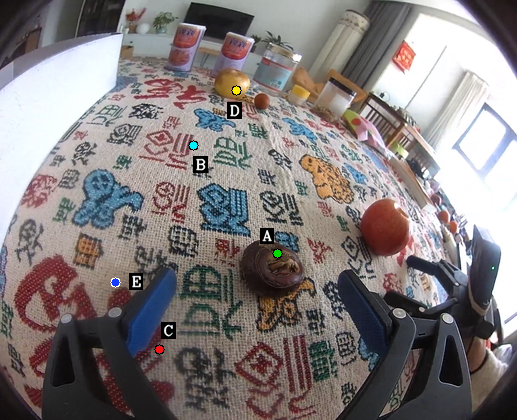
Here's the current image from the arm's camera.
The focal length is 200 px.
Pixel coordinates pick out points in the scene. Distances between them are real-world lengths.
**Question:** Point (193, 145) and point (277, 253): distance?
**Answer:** Around 0.145 metres

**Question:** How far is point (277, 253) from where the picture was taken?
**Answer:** Around 0.129 metres

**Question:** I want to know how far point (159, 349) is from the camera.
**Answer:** Around 0.083 metres

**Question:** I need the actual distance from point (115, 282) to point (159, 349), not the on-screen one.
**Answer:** Around 0.048 metres

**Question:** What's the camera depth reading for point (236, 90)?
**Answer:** Around 0.298 metres

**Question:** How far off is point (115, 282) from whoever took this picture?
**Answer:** Around 0.094 metres

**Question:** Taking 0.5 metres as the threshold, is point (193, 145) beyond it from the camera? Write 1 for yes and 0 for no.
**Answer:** 0

